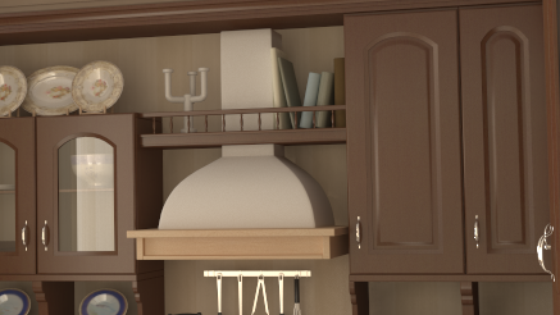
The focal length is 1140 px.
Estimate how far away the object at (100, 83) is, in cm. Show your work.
Endpoints: (98, 60), (98, 113)
Actual size ~ 20.5 cm
Size in pixels = 113 - 60 = 53 px
Distance from the camera = focal length * actual size / size in pixels = 1140 * 20.5 / 53 = 440.9 cm
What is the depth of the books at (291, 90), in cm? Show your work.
Endpoints: (280, 51), (284, 128)
Actual size ~ 29.2 cm
Size in pixels = sqrt((284 - 280)**2 + (128 - 51)**2) = 77 px
Distance from the camera = focal length * actual size / size in pixels = 1140 * 29.2 / 77 = 432.3 cm
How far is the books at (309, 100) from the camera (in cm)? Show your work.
Endpoints: (315, 71), (305, 129)
Actual size ~ 21.7 cm
Size in pixels = sqrt((315 - 305)**2 + (129 - 71)**2) = 59 px
Distance from the camera = focal length * actual size / size in pixels = 1140 * 21.7 / 59 = 419.3 cm
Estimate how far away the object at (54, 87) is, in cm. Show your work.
Endpoints: (22, 105), (77, 105)
Actual size ~ 21.8 cm
Size in pixels = 77 - 22 = 55 px
Distance from the camera = focal length * actual size / size in pixels = 1140 * 21.8 / 55 = 451.9 cm
